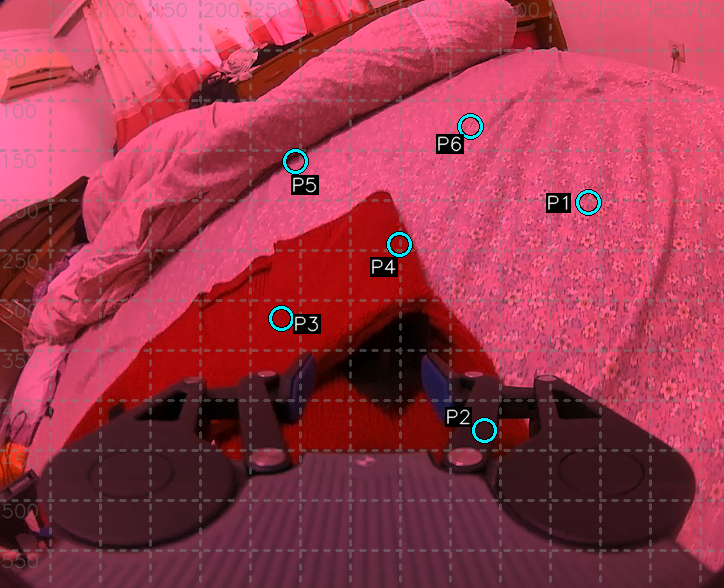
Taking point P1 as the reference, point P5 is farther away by 44.5 centimeters.
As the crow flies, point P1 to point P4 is 15.9 centimeters.
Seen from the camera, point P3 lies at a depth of 28.7 centimeters.
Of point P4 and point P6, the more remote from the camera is point P6.
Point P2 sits 6.5 centimeters from the camera.
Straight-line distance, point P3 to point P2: 24.3 centimeters.
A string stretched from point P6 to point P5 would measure 39.0 centimeters.
